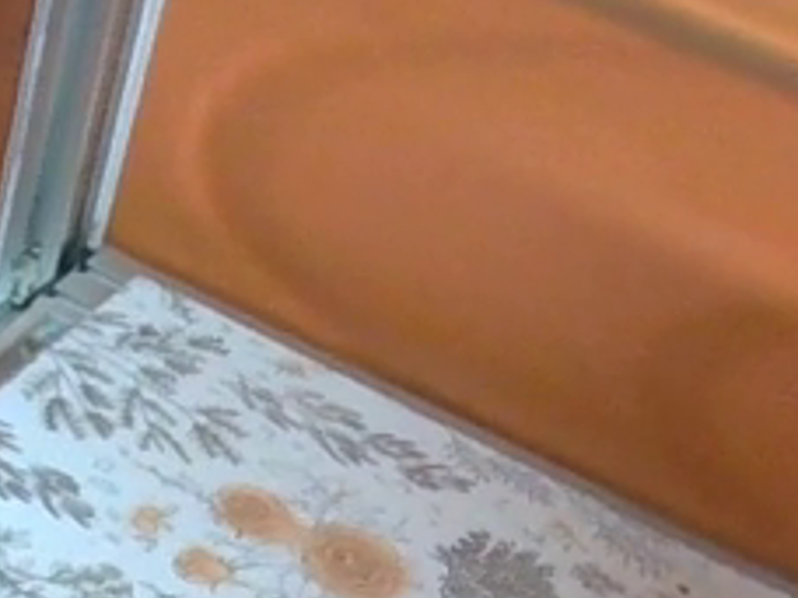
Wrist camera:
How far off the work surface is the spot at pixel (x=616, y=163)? 117 millimetres
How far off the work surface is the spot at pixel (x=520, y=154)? 104 millimetres
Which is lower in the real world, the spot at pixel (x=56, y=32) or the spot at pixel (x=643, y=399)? the spot at pixel (x=643, y=399)
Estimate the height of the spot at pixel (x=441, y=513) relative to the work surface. 0 millimetres
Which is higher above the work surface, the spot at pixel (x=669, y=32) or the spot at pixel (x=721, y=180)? the spot at pixel (x=669, y=32)
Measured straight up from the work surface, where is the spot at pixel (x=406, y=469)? 0 millimetres
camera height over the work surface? 311 millimetres
